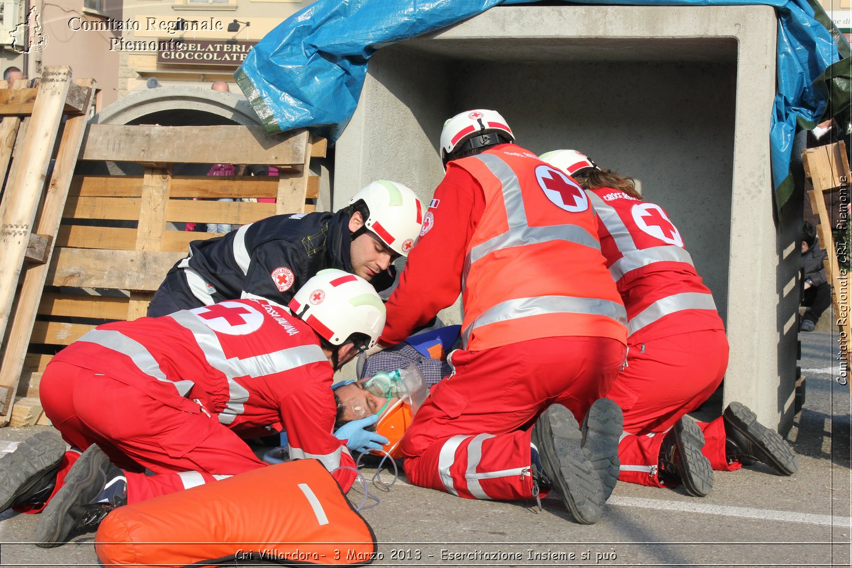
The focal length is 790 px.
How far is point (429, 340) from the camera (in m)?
4.39
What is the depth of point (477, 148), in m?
3.99
